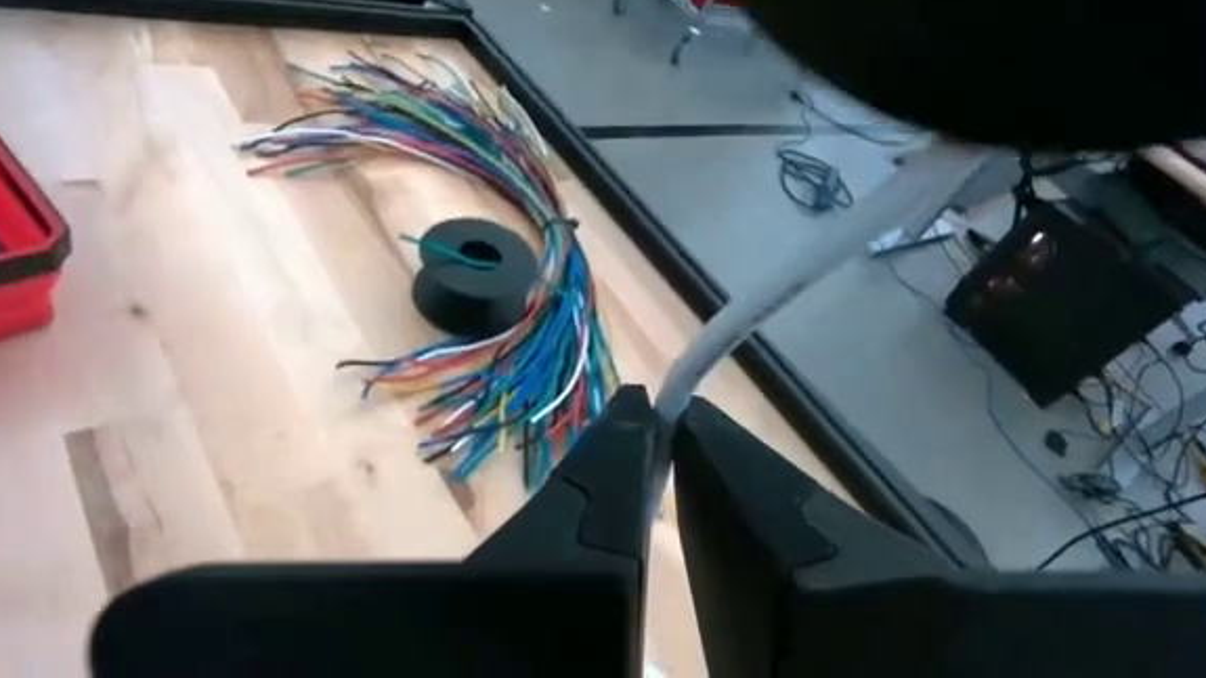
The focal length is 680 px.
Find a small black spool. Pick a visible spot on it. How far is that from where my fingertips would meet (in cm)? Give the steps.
Where the fingertips would meet: at (665, 419), depth ≈ 10.9 cm
Small black spool: at (472, 297), depth ≈ 36.1 cm
Forward = object depth - fingertip depth = 36.1 - 10.9 = 25.2 cm
Right of the fingertips ≈ -7.8 cm
Down from the fingertips ≈ -2.2 cm
Distance = √(forward² + right² + down²) = √(25.2² + (-7.8)² + (-2.2)²) = 26.5 cm
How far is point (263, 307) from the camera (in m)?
0.34
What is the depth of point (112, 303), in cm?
31.4
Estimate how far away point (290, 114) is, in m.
0.46
